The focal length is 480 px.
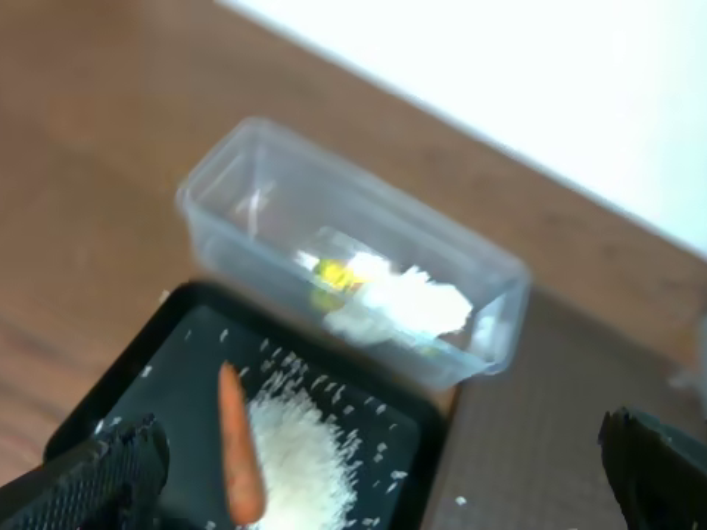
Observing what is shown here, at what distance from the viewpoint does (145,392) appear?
411 mm

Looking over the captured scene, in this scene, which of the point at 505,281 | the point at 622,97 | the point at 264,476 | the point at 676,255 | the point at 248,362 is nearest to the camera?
the point at 264,476

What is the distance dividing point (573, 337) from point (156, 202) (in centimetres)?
49.8

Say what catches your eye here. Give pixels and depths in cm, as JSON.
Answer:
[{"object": "black tray", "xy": [158, 374], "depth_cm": 42.1}]

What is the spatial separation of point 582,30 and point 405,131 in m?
0.253

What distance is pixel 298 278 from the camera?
1.337 feet

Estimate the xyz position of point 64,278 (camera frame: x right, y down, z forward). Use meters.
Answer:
(-0.262, 0.013, 0.446)

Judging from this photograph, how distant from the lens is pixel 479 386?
1.625 ft

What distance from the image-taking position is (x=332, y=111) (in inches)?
25.95

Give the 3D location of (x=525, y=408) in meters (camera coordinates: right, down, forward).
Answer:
(0.182, 0.152, 0.496)

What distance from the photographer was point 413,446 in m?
0.445

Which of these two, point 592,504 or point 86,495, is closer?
point 86,495

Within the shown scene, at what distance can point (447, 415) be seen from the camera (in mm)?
468

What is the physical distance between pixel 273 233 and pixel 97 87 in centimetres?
27.7

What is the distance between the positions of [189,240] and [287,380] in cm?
17.7

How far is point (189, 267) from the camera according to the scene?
484 millimetres

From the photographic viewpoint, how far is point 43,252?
453mm

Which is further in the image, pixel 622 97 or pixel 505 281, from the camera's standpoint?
pixel 622 97
